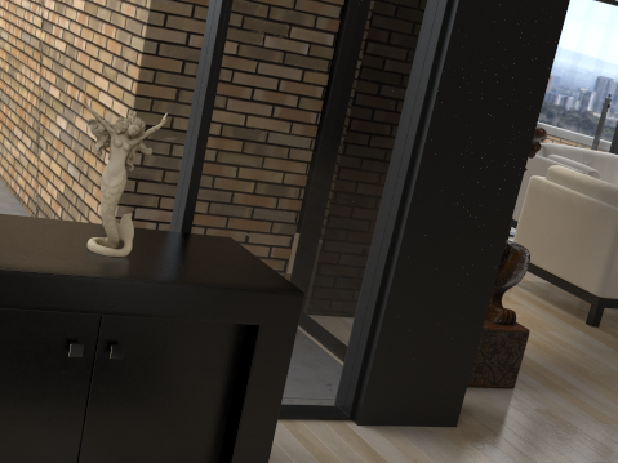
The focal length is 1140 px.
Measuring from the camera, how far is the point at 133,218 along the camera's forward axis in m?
4.01

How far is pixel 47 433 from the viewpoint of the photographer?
332cm

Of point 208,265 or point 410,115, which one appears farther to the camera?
point 410,115

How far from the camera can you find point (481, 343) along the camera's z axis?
5304 millimetres

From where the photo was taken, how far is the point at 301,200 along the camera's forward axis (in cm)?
428

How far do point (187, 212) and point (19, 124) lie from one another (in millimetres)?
642

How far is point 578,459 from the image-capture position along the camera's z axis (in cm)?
469

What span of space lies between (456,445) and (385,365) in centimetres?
44

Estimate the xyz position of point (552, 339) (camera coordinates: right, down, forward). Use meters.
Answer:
(1.42, 0.63, 6.57)

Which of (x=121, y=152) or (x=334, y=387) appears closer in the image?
(x=121, y=152)

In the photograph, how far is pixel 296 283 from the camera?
4362mm

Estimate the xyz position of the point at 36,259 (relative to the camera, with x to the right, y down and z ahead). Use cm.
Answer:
(-76, 8, 321)

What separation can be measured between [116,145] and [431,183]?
1441mm

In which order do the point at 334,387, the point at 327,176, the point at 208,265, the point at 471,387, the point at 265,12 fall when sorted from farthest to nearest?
the point at 471,387 → the point at 334,387 → the point at 327,176 → the point at 265,12 → the point at 208,265

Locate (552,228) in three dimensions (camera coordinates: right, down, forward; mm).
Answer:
(1607, -14, 7518)

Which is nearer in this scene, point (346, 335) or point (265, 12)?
point (265, 12)

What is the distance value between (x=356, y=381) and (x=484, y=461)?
60cm

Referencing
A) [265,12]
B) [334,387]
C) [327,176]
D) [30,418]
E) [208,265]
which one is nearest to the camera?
[30,418]

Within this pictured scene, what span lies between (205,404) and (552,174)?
4.69 metres

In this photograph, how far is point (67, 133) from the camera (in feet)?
12.6

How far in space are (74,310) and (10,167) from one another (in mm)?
821

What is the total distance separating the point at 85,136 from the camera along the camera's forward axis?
387 cm

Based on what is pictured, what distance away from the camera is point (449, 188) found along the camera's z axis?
442 cm
